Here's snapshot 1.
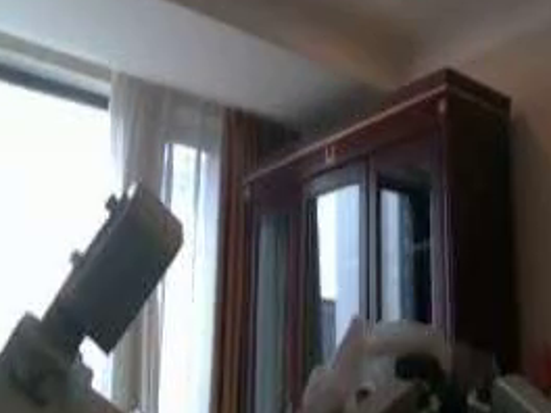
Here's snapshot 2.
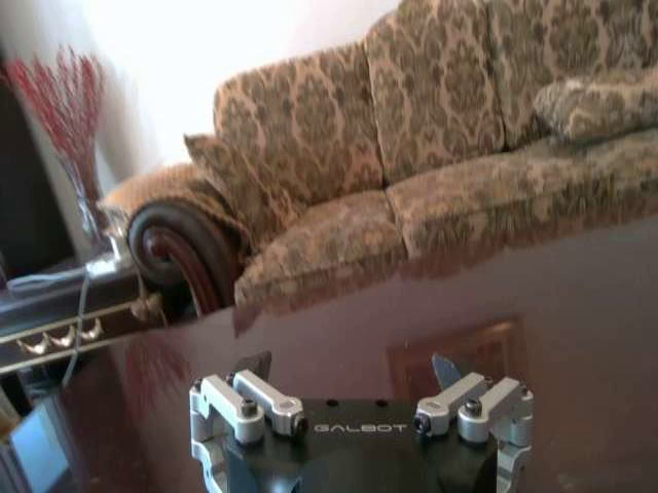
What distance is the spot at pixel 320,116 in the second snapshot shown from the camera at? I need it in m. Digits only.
1.5
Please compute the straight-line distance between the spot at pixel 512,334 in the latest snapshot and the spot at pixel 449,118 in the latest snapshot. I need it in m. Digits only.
1.2
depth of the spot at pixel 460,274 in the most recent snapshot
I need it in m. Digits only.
0.5
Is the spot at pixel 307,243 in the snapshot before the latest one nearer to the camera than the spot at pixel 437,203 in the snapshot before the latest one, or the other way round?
spot at pixel 437,203 in the snapshot before the latest one
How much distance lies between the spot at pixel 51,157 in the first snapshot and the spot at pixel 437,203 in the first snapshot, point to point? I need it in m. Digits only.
2.1
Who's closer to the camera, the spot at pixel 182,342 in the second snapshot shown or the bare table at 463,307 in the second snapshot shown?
bare table at 463,307 in the second snapshot shown
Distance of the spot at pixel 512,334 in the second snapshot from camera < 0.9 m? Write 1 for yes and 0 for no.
1
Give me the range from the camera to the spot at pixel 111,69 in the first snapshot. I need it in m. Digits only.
3.8
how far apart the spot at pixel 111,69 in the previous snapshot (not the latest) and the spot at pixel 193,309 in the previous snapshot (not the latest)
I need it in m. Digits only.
1.1
